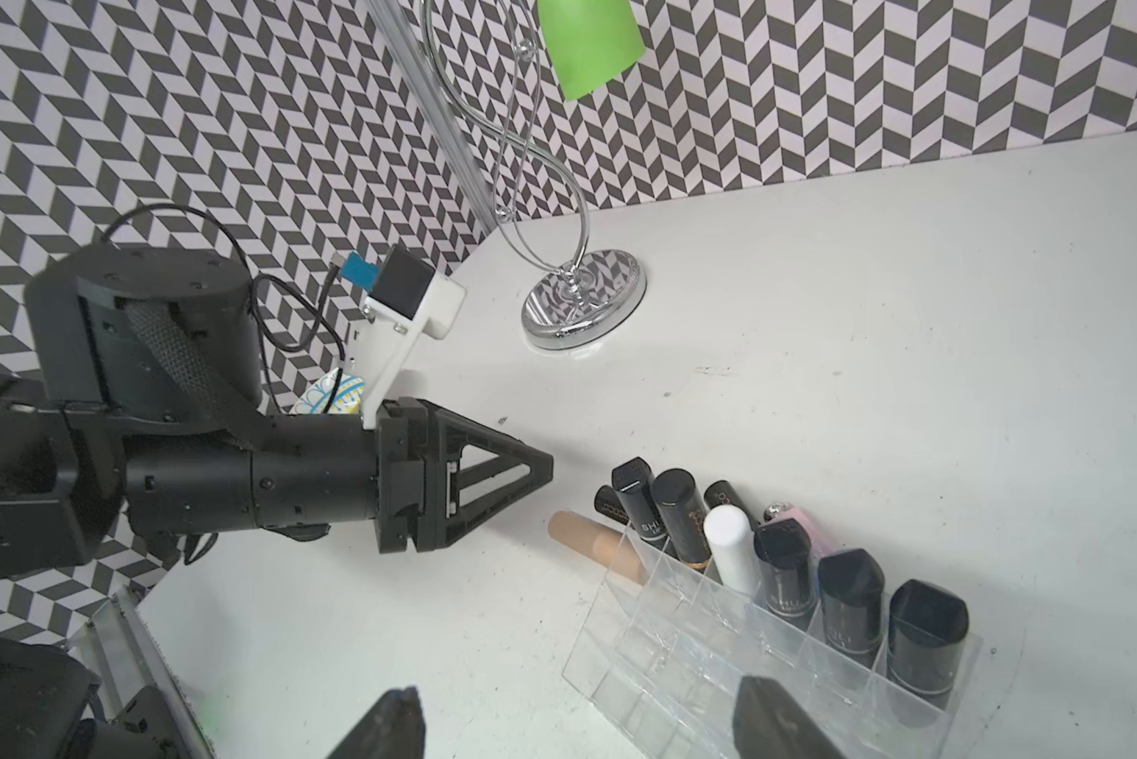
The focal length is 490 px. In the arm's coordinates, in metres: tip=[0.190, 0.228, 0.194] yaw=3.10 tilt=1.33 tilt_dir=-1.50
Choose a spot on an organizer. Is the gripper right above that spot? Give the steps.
Organizer: pixel (685, 690)
Spot straight below the gripper: below the image
Gap right in the image ≈ -0.005 m
Gap up in the image ≈ 0.070 m
Image right, in the arm's axes = (cos(yaw), sin(yaw)) = (cos(3.10), sin(3.10)) = (-0.999, 0.042)
Image up, in the arm's axes = (-sin(yaw), cos(yaw)) = (-0.042, -0.999)
Move = gap right × image right + gap up × image up = -0.005 × (-0.999, 0.042) + 0.070 × (-0.042, -0.999) = (0.002, -0.070) m
Target = tip + move = (0.190, 0.228) + (0.002, -0.070) = (0.192, 0.158) m
Distance to move = √(0.002² + (-0.070)²) = 0.070 m
Lined up (within 0.02 m)? 0.070 ≥ 0.02, so no
